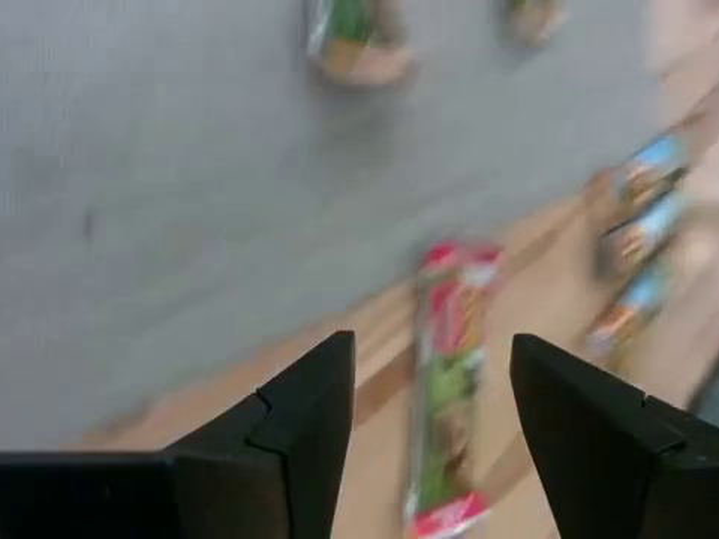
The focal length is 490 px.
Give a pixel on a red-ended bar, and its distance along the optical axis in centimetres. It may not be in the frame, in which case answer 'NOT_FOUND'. [448, 391], 22.3 centimetres
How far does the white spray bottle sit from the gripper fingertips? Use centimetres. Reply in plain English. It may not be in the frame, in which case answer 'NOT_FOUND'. NOT_FOUND
